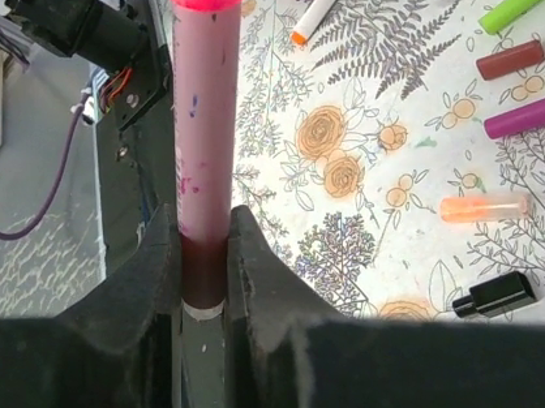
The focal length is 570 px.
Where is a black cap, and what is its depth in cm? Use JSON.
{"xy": [501, 295], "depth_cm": 24.9}
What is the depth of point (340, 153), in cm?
36.3
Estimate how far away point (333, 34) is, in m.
0.41
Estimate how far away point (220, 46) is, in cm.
9.1
